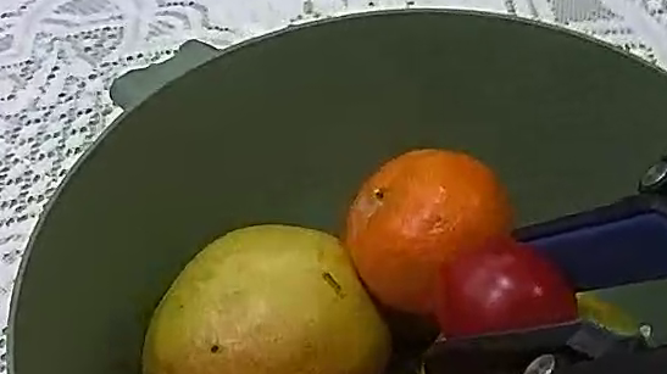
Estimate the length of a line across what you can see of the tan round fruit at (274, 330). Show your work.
Real span ≈ 6.4 cm
Edge pixels: (149, 326), (387, 334)
Apparent span = √((387 − 149)² + (334 − 326)²) = 238 px
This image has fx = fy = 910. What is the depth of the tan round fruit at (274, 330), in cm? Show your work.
Distance from the camera = focal length × real span / apparent span = 910 × 6.4 / 238 = 24.5 cm
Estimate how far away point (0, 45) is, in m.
0.426
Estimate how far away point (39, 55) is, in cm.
41.5
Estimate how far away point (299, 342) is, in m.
0.229
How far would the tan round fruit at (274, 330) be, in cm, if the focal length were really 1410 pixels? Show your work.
Distance from the camera = focal length × real span / apparent span = 1410 × 6.4 / 238 = 37.9 cm
